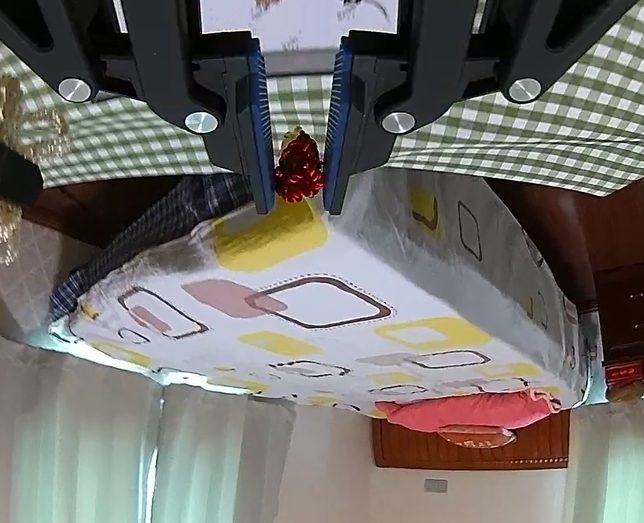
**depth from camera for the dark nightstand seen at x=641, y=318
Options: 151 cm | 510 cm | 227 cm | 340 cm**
151 cm

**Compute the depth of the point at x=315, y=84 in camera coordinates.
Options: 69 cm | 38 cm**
38 cm

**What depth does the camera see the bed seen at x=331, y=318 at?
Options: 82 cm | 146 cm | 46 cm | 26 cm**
82 cm

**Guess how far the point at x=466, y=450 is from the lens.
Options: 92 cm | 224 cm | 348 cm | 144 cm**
224 cm

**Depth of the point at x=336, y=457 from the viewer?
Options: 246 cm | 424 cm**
246 cm

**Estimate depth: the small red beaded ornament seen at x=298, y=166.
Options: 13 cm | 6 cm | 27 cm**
13 cm

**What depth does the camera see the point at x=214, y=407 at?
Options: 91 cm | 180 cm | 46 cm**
180 cm

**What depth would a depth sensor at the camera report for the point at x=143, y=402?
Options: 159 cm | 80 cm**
159 cm

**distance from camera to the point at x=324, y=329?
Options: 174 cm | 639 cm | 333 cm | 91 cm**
91 cm

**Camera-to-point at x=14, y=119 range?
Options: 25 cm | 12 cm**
12 cm

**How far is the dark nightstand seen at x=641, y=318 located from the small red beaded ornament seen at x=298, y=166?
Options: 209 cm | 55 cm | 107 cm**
209 cm

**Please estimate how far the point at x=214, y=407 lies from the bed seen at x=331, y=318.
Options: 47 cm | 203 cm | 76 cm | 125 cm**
125 cm

